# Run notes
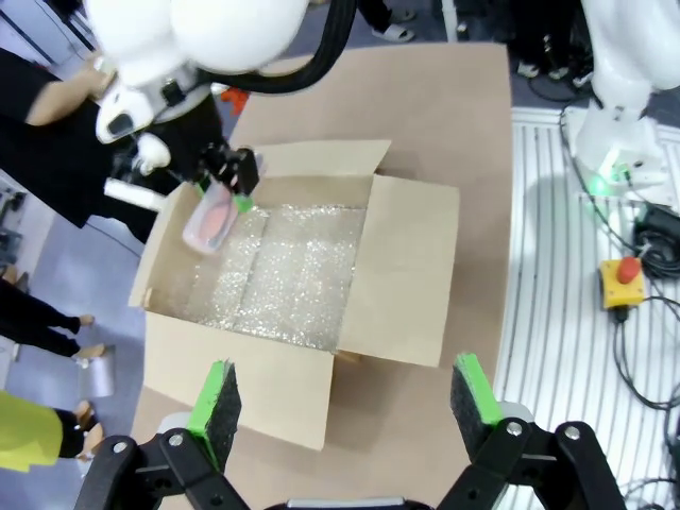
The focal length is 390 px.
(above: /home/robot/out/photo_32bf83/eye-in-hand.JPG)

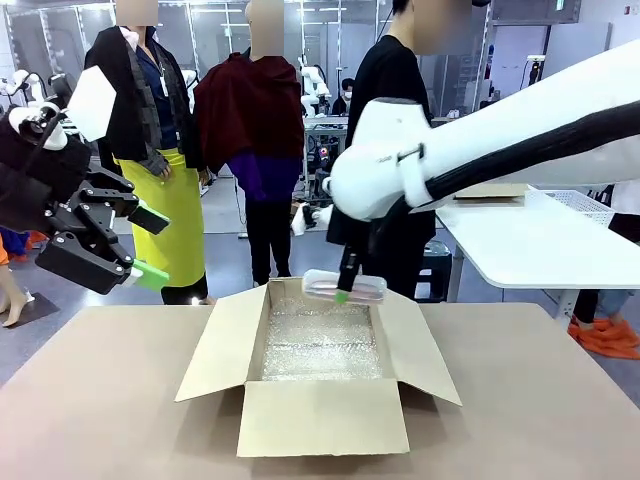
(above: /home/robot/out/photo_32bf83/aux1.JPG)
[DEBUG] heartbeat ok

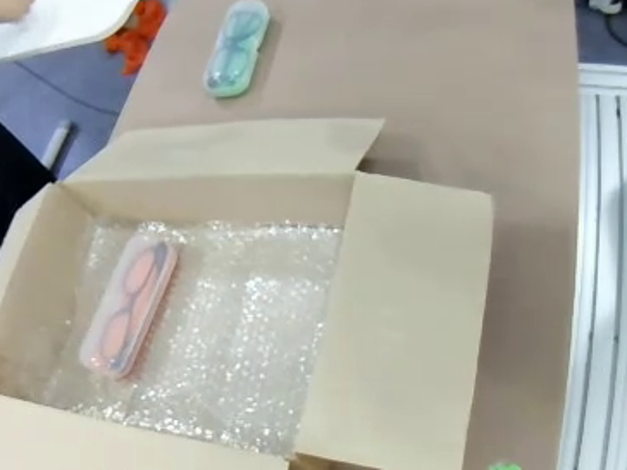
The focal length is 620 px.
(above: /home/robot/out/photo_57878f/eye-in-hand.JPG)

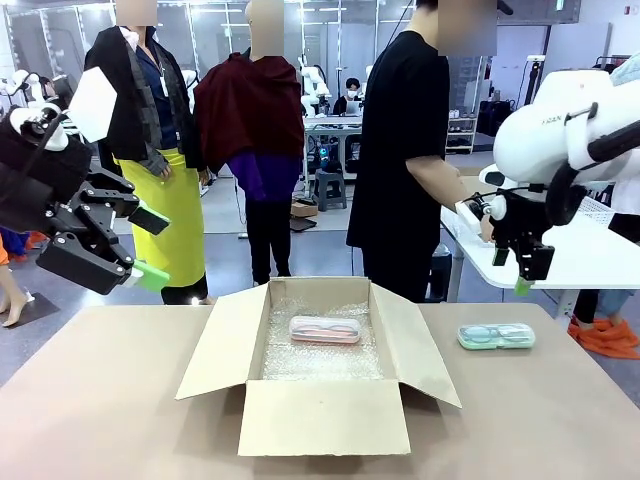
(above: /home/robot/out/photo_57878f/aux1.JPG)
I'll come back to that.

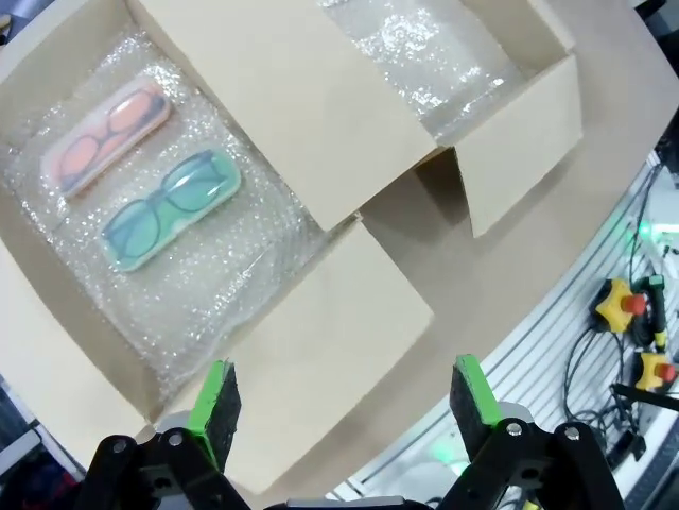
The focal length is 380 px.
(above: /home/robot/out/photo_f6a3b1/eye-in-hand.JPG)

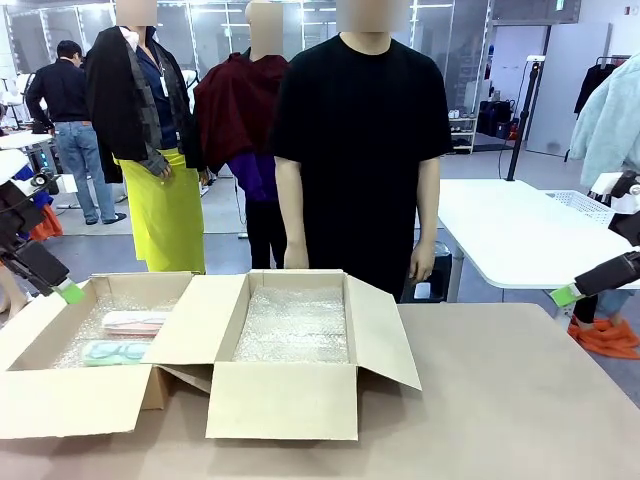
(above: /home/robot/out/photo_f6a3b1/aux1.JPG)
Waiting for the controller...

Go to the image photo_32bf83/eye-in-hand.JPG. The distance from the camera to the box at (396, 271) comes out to 471 millimetres.
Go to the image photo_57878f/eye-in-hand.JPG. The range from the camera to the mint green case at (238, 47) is 802 millimetres.
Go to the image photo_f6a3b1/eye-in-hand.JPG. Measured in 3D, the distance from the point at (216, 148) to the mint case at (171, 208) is 83 millimetres.
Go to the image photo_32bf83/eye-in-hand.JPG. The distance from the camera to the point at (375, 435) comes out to 493 millimetres.
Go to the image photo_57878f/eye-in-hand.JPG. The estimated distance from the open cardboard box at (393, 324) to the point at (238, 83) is 436 millimetres.
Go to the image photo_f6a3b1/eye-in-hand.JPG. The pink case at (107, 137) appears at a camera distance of 368 millimetres.
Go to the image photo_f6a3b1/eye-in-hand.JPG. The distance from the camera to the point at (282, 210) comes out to 406 millimetres.
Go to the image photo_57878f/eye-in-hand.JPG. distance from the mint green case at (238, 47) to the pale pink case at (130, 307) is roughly 377 millimetres
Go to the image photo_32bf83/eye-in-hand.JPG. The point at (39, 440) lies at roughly 1182 millimetres from the camera.
